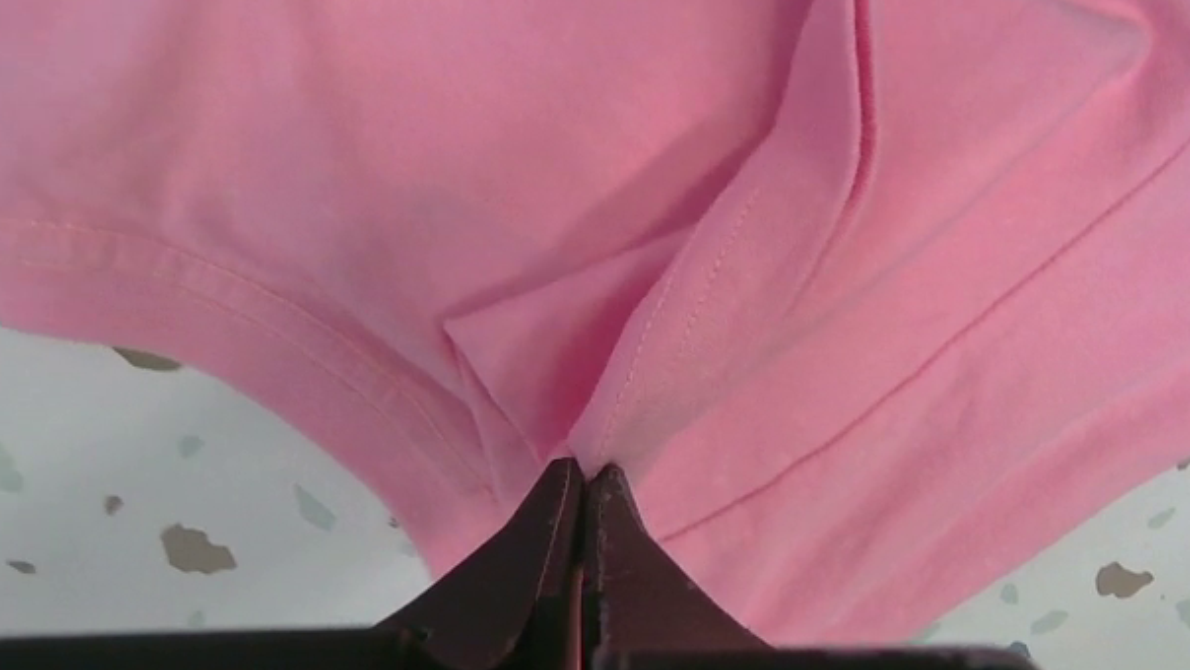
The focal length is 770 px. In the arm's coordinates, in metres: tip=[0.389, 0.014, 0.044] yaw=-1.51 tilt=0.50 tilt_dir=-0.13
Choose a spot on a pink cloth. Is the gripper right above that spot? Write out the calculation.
Pink cloth: pixel (810, 198)
Where the gripper would land: (581, 435)
Gap right in the image ≈ 0.048 m
Gap up in the image ≈ 0.049 m
Image right, in the arm's axes = (cos(yaw), sin(yaw)) = (cos(-1.51), sin(-1.51)) = (0.061, -0.998)
Image up, in the arm's axes = (-sin(yaw), cos(yaw)) = (0.998, 0.061)
Move = gap right × image right + gap up × image up = 0.048 × (0.061, -0.998) + 0.049 × (0.998, 0.061) = (0.052, -0.045) m
Goal = tip + move = (0.389, 0.014) + (0.052, -0.045) = (0.441, -0.031) m
Distance to move = √(0.052² + (-0.045)²) = 0.069 m
Lined up (within 0.02 m)? 0.069 ≥ 0.02, so no
